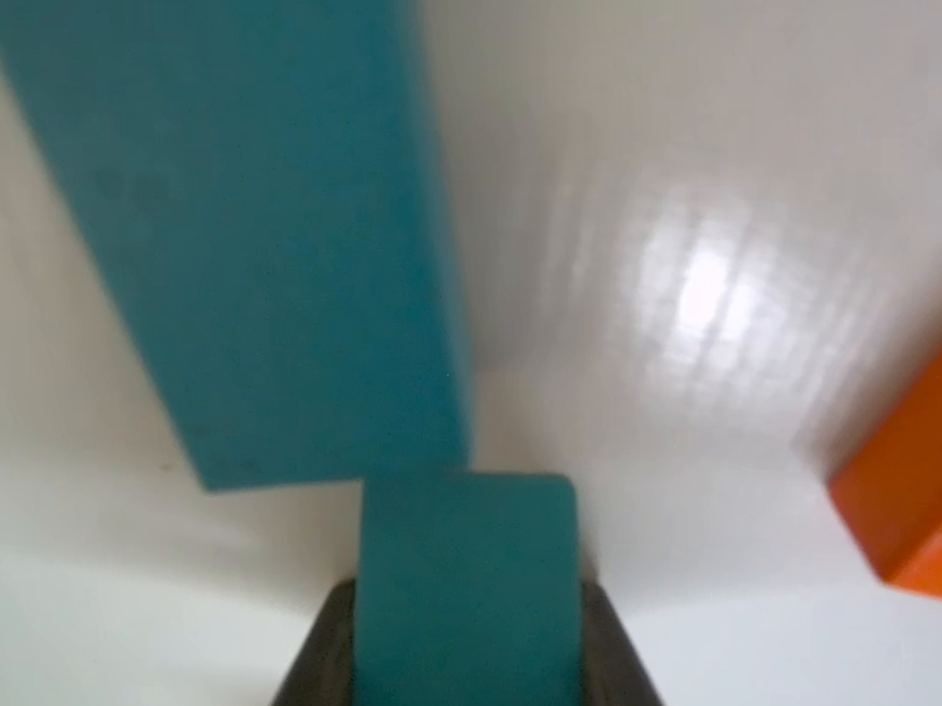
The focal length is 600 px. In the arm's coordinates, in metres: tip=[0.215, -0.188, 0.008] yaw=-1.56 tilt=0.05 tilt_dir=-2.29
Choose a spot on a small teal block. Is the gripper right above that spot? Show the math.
Small teal block: pixel (468, 626)
Spot straight below the gripper: (469, 616)
Gap right in the image ≈ -0.001 m
Gap up in the image ≈ 0.016 m
Image right, in the arm's axes = (cos(yaw), sin(yaw)) = (cos(-1.56), sin(-1.56)) = (0.011, -1.000)
Image up, in the arm's axes = (-sin(yaw), cos(yaw)) = (1.000, 0.011)
Move = gap right × image right + gap up × image up = -0.001 × (0.011, -1.000) + 0.016 × (1.000, 0.011) = (0.016, 0.001) m
New position = tip + move = (0.215, -0.188) + (0.016, 0.001) = (0.231, -0.187) m
Length of the move = √(0.016² + 0.001²) = 0.016 m
Lined up (within 0.02 m)? 0.016 < 0.02, so yes
